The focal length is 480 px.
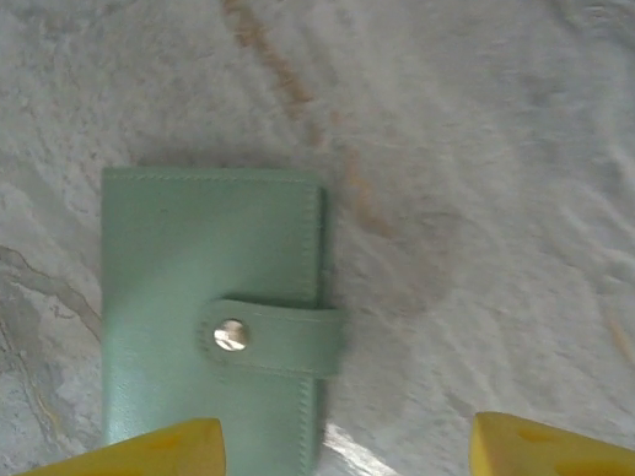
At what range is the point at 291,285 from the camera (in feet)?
0.510

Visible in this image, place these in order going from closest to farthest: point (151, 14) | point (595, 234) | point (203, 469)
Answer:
point (203, 469) < point (595, 234) < point (151, 14)

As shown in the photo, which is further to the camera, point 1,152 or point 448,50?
point 1,152

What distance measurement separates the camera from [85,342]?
0.603 ft

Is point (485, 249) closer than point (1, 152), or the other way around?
point (485, 249)

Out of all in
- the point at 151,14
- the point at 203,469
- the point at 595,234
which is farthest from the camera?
the point at 151,14

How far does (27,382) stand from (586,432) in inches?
8.12

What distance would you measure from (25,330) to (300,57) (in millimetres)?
146

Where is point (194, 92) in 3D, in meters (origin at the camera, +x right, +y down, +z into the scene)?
(-0.044, -0.052, 0.175)

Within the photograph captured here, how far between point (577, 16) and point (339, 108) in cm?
8.3

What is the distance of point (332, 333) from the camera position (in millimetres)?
154

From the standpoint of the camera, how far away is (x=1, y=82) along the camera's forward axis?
188 mm

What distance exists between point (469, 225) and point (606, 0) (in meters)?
0.084

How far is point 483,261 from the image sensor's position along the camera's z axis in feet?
0.523

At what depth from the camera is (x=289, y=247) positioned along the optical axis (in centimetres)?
15.6

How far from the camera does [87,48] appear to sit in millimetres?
182

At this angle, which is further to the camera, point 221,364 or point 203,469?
point 221,364

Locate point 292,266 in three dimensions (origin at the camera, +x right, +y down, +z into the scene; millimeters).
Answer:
(-8, 9, 156)

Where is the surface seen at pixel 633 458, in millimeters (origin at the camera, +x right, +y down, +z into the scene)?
(47, 33, 67)

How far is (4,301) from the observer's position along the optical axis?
18.9 centimetres

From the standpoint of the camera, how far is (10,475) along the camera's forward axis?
19.0 cm

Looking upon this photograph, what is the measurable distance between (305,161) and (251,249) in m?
0.037

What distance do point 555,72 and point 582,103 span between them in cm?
1.3
